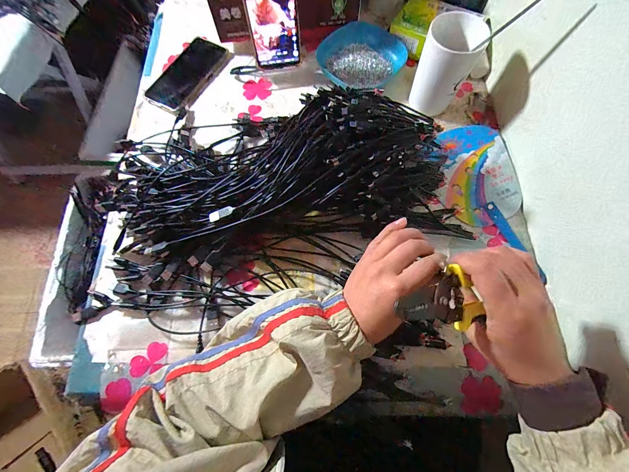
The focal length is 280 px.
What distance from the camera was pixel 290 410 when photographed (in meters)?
0.288

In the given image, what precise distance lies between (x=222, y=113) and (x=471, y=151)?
0.418m

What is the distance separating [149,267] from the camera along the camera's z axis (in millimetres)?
385

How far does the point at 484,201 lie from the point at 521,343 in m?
0.254

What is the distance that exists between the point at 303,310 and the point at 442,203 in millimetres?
272

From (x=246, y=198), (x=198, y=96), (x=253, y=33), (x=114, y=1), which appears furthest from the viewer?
(x=114, y=1)

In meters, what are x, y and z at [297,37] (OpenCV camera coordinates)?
(-0.027, -0.317, 0.452)

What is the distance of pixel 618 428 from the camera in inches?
8.83

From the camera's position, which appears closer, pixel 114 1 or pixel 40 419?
pixel 40 419

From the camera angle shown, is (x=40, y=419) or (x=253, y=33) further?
(x=40, y=419)

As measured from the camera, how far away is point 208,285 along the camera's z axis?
39.0 cm

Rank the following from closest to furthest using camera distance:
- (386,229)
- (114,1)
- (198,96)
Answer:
(386,229)
(198,96)
(114,1)

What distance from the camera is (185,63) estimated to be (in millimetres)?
514

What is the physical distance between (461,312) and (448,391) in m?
0.157

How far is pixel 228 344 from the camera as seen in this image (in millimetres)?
326

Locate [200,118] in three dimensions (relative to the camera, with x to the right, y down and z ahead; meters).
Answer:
(-0.196, -0.203, 0.488)

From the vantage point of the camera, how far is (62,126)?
80.9 cm

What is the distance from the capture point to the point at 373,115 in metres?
0.358

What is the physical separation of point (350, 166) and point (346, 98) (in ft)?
0.310

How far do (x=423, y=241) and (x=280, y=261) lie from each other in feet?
0.625

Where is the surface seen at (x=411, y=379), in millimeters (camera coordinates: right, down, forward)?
(119, 175, 346)

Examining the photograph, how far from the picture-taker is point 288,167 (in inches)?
13.87
